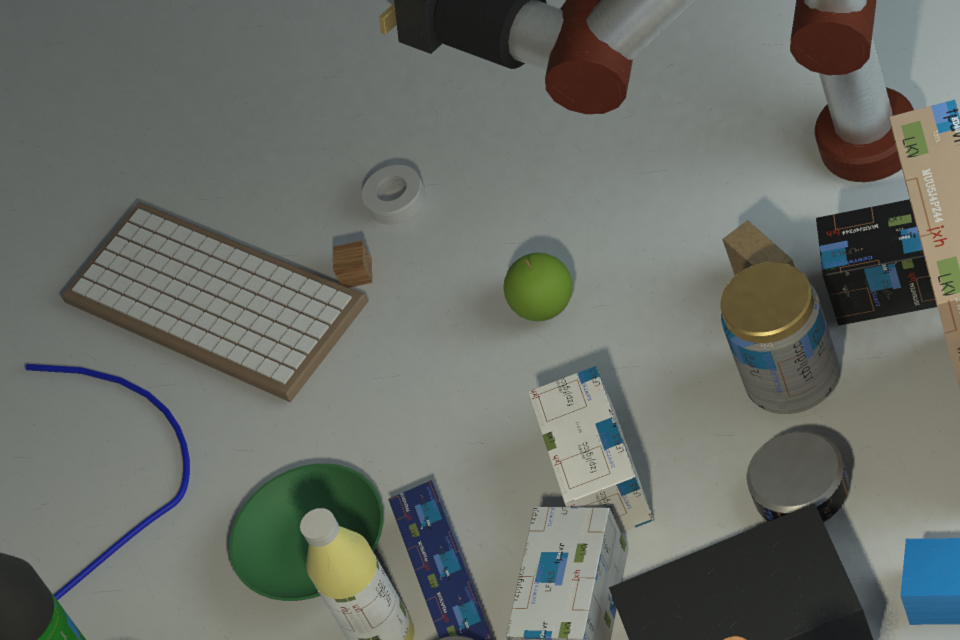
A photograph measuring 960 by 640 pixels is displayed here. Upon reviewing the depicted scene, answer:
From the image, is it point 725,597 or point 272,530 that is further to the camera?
point 272,530

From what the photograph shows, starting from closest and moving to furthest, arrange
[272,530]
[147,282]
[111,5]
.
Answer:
[272,530] → [147,282] → [111,5]

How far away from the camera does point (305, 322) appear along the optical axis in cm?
285.3

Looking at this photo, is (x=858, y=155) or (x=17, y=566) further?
(x=858, y=155)

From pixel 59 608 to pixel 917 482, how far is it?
0.749 metres

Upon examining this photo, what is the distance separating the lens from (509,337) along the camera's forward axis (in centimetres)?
279.3

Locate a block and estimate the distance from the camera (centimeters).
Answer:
[352,264], 286.3 centimeters

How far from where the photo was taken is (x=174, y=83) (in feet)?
10.258

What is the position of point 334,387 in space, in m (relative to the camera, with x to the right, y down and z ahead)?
(-0.138, 0.064, 2.816)

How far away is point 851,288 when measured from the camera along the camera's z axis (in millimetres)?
2651

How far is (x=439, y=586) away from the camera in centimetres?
259.8

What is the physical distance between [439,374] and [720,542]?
0.394 m

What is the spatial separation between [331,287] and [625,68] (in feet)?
1.442

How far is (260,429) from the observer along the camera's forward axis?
2811mm

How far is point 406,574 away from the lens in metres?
2.663

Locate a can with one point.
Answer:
(797, 475)

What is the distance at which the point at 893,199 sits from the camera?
2763mm

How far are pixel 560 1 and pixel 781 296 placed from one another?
1.911ft

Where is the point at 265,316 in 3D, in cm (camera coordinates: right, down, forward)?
(-20.7, -0.3, 287.5)
